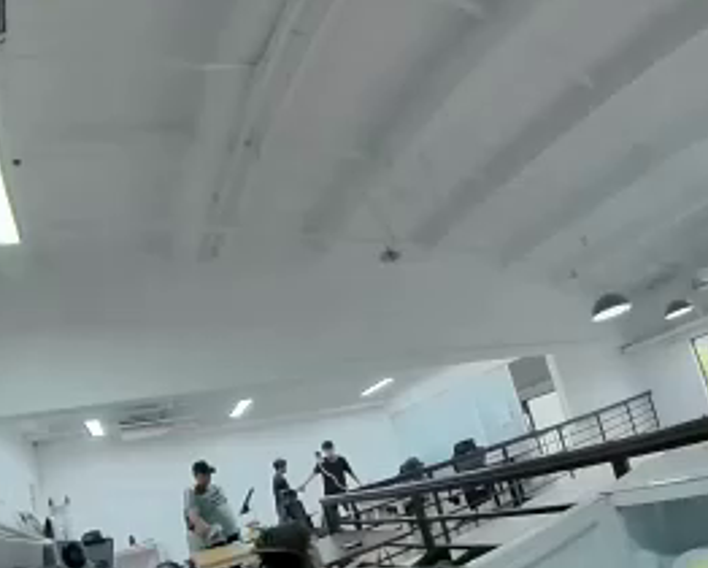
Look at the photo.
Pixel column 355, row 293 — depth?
4.84m
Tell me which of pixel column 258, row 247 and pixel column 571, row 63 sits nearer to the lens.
Pixel column 571, row 63
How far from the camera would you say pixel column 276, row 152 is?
3.59m
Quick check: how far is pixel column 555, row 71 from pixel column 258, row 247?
3.41m
